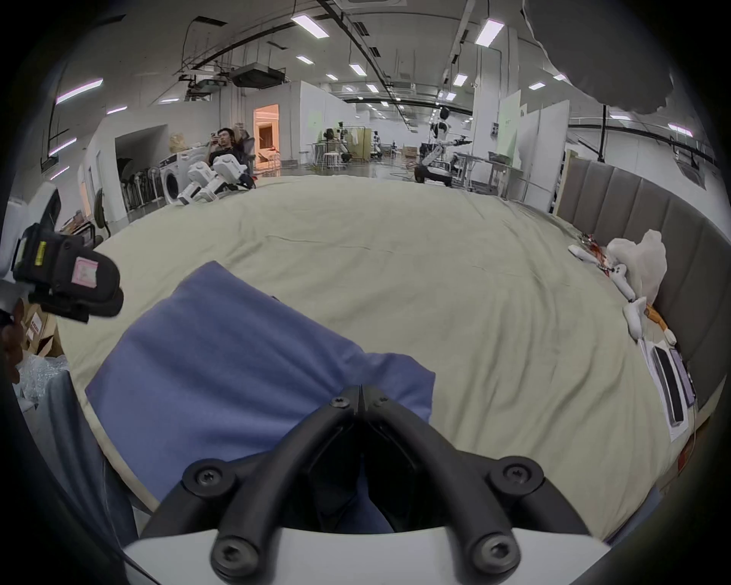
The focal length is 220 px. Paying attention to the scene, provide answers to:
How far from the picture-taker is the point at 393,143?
543.9 centimetres

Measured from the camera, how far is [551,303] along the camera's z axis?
23.1cm

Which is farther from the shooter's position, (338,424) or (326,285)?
(326,285)

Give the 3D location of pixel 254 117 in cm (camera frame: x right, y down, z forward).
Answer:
(-354.2, -558.2, 478.9)

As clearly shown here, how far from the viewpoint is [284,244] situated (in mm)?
314

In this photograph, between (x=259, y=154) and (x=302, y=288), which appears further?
(x=259, y=154)

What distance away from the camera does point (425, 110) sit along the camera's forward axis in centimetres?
471.0

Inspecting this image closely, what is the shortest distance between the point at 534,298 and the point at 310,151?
7088mm

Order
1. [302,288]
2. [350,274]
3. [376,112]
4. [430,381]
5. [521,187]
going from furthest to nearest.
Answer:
[376,112] > [521,187] > [350,274] > [302,288] > [430,381]

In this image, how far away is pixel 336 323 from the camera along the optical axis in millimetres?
191

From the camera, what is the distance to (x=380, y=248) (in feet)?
1.025

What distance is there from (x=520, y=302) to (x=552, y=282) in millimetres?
131

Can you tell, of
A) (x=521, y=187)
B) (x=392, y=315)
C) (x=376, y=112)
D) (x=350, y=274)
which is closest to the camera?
(x=392, y=315)

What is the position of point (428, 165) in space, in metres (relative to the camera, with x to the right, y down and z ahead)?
(1.146, -2.337, 3.434)

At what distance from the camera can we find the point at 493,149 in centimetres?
382.4

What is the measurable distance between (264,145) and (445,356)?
7.814 meters

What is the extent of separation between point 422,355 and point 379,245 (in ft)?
0.659

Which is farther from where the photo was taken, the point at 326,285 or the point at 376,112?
the point at 376,112

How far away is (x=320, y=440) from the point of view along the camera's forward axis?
60 millimetres

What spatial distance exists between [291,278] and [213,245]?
202 millimetres

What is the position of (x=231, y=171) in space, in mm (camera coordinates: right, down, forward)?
(-528, -478, 654)

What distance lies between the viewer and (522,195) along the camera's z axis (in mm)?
2594

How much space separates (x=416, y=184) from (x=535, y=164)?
288.8cm
